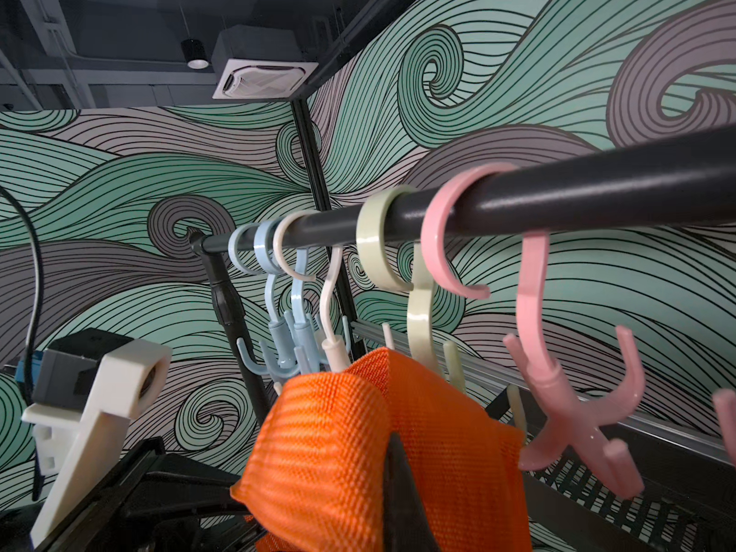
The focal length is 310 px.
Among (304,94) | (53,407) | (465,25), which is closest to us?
(53,407)

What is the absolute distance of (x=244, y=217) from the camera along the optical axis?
70.9cm

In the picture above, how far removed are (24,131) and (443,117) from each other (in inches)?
26.24

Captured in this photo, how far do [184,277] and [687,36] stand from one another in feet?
2.600

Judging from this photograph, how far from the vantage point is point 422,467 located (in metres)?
0.113

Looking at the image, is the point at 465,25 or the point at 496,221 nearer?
the point at 496,221

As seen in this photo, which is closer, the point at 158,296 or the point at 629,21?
the point at 629,21

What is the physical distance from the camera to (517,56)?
36.8 cm

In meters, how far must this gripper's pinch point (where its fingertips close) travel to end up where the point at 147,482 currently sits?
0.154

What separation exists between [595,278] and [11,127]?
874 millimetres

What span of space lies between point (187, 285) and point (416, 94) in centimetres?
56.5

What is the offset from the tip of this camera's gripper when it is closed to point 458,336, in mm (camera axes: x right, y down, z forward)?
(170, 57, 488)

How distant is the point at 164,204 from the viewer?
62.0 centimetres

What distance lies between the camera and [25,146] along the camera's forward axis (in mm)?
507

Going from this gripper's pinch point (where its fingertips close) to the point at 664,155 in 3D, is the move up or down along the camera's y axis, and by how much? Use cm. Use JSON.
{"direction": "up", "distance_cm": 7.3}

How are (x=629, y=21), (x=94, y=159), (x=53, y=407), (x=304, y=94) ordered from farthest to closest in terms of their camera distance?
(x=304, y=94), (x=94, y=159), (x=629, y=21), (x=53, y=407)

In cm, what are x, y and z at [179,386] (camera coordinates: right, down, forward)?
(-39.6, 21.7, 66.4)

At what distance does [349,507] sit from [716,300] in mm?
410

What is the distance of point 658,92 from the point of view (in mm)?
284

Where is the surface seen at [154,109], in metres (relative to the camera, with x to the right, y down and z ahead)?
(-0.407, -0.298, 0.597)

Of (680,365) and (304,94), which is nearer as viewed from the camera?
(680,365)

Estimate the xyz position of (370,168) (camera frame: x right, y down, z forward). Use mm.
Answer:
(7, -208, 637)

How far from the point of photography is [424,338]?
14.7 centimetres

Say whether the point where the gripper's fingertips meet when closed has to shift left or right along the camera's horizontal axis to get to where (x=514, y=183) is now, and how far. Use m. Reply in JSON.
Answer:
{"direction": "right", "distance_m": 0.038}

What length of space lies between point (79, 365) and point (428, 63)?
0.515 metres

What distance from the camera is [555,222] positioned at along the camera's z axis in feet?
0.263

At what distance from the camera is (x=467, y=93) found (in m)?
0.429
